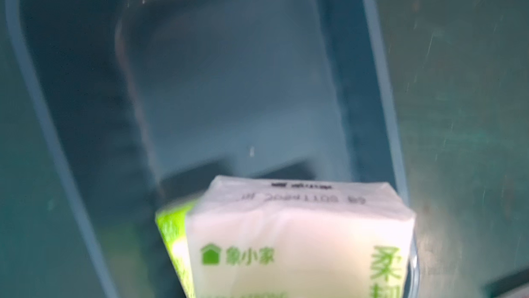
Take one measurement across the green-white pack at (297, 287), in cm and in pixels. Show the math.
True span ≈ 4.7 cm
Endpoints: (193, 283), (402, 292)
Span in pixels = √((402 − 193)² + (292 − 283)²) = 209 px
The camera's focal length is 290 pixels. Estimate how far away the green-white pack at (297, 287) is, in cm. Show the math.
Depth = focal length × true span ÷ span in pixels = 290 × 4.7 ÷ 209 = 6.5 cm
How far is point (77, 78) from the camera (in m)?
0.153
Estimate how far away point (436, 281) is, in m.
0.237
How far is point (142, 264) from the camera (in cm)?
17.5
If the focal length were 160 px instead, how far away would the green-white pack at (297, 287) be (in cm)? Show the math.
Depth = focal length × true span ÷ span in pixels = 160 × 4.7 ÷ 209 = 3.6 cm
